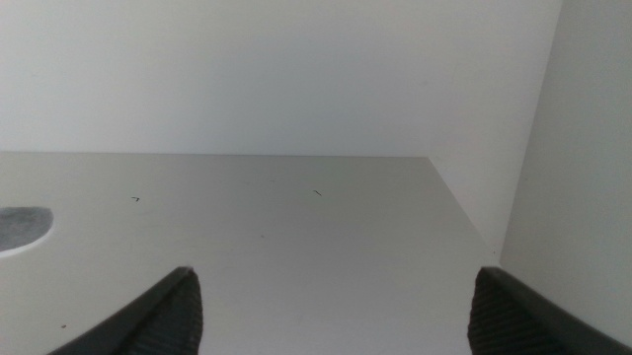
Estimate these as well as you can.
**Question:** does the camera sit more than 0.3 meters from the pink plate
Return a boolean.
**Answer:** No pink plate in view, so I can't say.

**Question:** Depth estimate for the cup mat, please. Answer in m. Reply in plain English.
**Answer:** The cup mat sits 0.458 meters from the camera.

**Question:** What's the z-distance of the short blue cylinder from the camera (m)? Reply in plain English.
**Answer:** I don't see any short blue cylinder in this image.

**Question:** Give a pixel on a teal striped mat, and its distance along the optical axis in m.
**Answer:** The camera can't see the teal striped mat from here.

